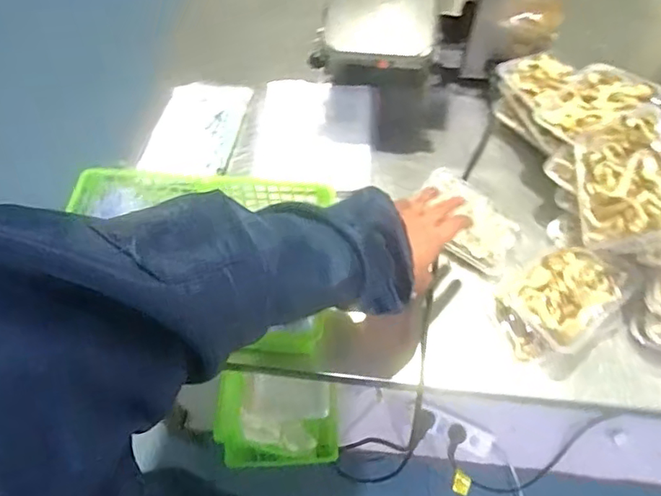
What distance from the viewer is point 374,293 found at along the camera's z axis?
20.07 inches

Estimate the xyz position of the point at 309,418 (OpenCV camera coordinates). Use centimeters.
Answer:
(-4.2, 33.4, 109.8)

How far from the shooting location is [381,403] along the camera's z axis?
1.198 meters

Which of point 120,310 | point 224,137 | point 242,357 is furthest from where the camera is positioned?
point 224,137

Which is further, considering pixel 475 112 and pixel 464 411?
pixel 464 411

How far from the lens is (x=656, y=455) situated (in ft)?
3.757

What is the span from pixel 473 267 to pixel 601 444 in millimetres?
643

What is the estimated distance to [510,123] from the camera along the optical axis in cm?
88.0

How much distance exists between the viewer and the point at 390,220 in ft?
1.769

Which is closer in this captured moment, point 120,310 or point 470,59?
point 120,310

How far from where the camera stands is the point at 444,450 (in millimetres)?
1147

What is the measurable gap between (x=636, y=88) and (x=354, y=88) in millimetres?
429

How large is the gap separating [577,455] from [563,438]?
0.043 meters

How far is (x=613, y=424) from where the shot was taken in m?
1.151

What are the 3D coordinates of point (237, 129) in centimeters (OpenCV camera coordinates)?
(-15.0, -19.0, 89.7)

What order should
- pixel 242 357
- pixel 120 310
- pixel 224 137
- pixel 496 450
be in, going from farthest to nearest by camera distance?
pixel 496 450
pixel 224 137
pixel 242 357
pixel 120 310

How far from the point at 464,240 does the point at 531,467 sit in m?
0.613

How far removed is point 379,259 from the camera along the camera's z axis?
52.0 centimetres

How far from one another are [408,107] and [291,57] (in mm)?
306

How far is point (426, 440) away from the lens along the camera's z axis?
44.60 inches

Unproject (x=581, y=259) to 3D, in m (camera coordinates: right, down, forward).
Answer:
(0.331, 0.015, 0.738)

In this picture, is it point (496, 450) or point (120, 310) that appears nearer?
point (120, 310)

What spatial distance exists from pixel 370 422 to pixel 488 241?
0.590m
